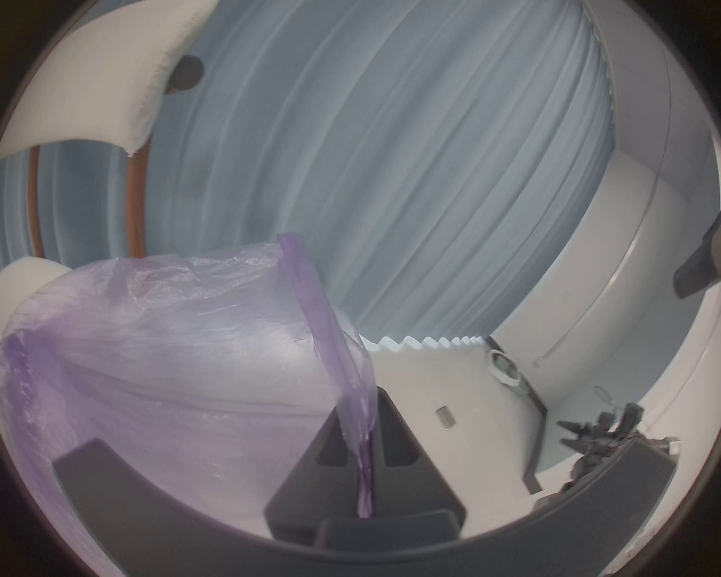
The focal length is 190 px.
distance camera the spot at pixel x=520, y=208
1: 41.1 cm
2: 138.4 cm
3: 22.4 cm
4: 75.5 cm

4

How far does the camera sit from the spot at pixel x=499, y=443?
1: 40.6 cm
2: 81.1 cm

2

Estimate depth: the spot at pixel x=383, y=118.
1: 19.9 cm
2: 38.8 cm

2

